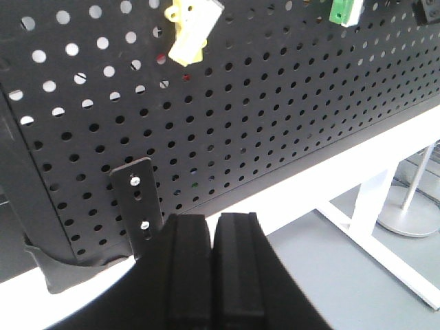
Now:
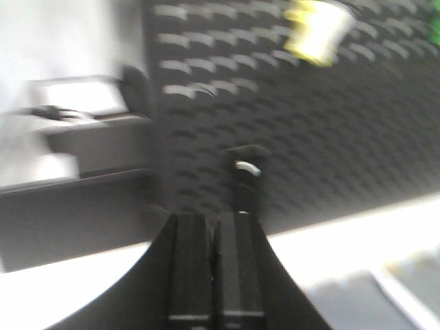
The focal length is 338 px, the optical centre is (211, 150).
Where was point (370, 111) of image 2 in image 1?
[263, 93]
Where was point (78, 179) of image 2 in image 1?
out of view
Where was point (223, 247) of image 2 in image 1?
on the gripper
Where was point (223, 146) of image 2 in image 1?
[103, 167]
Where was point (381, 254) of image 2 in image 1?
[286, 221]
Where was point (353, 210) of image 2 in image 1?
[257, 186]
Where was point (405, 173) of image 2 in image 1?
[304, 141]
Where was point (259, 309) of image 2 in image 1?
on the gripper
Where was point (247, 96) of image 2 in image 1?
[119, 109]
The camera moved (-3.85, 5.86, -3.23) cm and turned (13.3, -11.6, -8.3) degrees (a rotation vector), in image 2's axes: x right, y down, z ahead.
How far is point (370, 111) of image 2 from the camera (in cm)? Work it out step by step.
Match in image 1: (263, 93)
Lens distortion: small
Without the rotation = (263, 93) rotated by (-13.3, 11.6, 8.3) degrees = (338, 185)
Disparity in y = 185 − 111 = 74 px
Pixels from centre = 185 − 150 = 35 px
Depth = (focal length × move down − pixels from centre × move ahead) ÷ disparity = (338 × 5.86 − 35 × (-3.23)) ÷ 74 = (1980.68 − (-113.05)) ÷ 74 = 2093.73 ÷ 74 = 28.3 cm
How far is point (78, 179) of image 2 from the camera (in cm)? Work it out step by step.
Match in image 1: out of view, so can't triangulate
Estimated depth ≈ 27.2 cm
